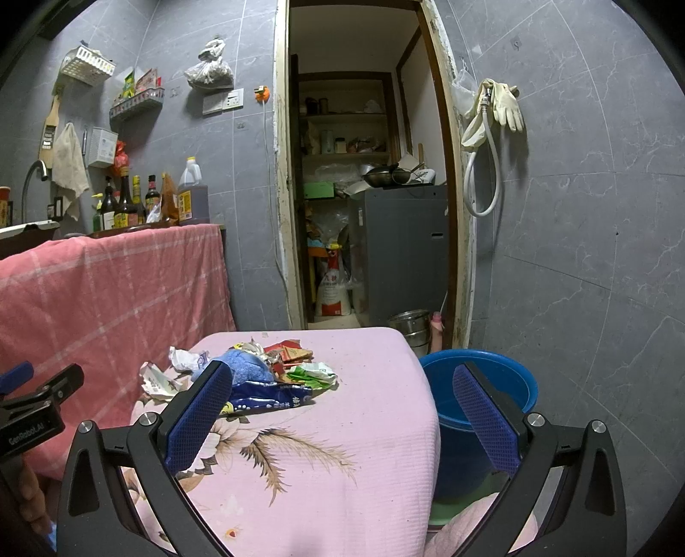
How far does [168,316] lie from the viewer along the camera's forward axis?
48.2cm

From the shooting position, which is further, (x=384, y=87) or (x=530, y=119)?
(x=384, y=87)

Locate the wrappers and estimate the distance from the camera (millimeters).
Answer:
[274,396], 318 millimeters

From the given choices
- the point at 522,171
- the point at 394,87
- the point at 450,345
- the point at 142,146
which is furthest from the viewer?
the point at 394,87

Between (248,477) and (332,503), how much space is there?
9.3 cm

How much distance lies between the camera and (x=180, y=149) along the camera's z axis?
798 millimetres

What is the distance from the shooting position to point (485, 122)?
0.706m

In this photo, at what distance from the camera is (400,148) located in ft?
6.459

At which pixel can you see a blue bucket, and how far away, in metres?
(514,377), 0.448 metres

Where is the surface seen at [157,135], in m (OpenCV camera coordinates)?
(-0.765, -0.629, 0.767)

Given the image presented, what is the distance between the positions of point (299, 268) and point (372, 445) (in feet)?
2.897

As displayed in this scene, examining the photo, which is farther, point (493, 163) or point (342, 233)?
point (342, 233)

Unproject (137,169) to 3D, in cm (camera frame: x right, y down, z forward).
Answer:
(-86.5, -49.3, 79.2)

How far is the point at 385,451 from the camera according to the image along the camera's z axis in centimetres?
23.9

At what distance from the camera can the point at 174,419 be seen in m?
0.064

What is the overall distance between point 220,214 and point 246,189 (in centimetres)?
13.3

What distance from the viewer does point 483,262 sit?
0.989m

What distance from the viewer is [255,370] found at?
1.108 ft

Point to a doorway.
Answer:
(364, 172)

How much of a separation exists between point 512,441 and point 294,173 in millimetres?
1088
